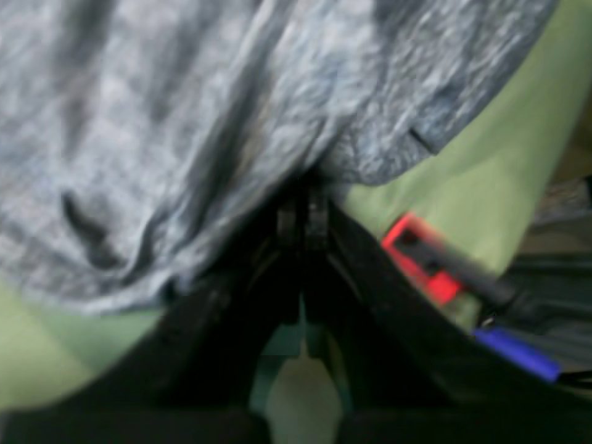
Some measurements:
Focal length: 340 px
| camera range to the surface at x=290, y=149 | 9.8cm. |
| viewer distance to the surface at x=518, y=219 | 11.8cm. |
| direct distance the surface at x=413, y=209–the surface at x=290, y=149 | 4.7cm. |
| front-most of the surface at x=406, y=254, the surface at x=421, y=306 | The surface at x=421, y=306. |
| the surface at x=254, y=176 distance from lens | 9.9cm. |
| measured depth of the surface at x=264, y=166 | 9.9cm. |
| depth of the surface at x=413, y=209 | 11.2cm. |
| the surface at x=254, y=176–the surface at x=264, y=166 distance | 0.4cm. |
